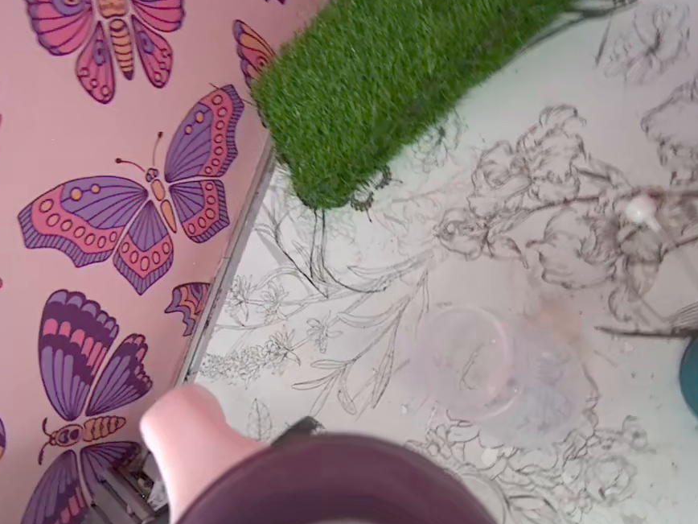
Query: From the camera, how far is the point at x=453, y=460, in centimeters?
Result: 41.6 cm, roughly.
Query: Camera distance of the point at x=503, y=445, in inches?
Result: 15.7 in or so.
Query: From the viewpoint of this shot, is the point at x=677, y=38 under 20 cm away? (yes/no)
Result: No
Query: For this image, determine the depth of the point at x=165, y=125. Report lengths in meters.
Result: About 0.634 m from the camera.
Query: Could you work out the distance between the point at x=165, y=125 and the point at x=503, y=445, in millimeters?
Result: approx 487 mm
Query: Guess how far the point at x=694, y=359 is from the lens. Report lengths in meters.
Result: I'd estimate 0.330 m.
